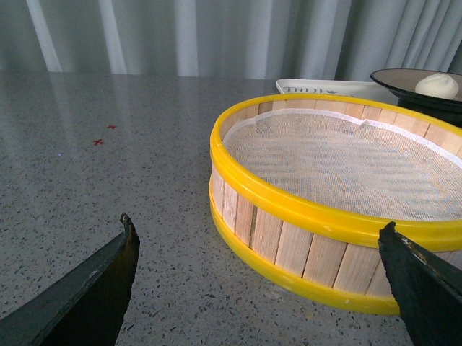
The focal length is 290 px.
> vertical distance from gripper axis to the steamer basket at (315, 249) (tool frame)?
0.045 m down
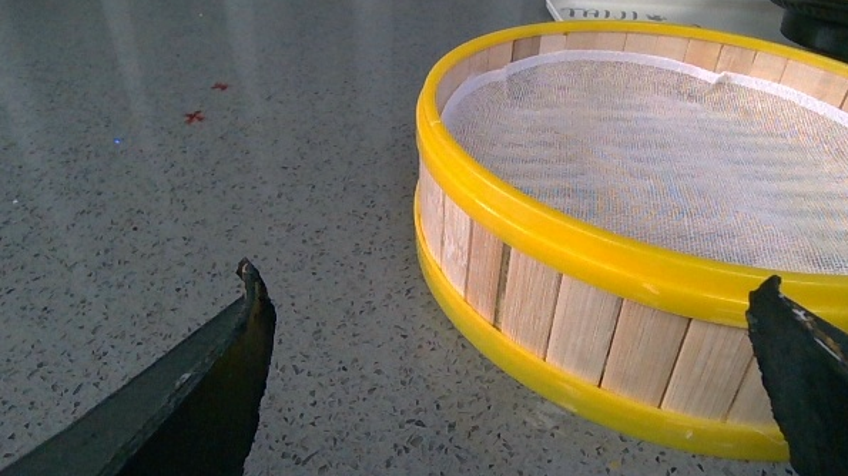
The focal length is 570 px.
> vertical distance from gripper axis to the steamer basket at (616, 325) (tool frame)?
0.044 m down
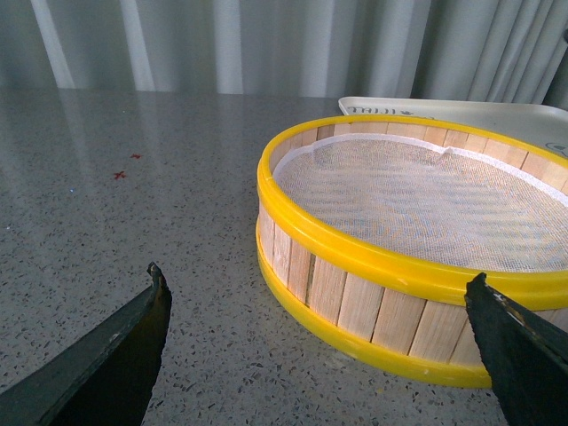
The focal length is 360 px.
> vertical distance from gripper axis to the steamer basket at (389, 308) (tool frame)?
0.046 m down
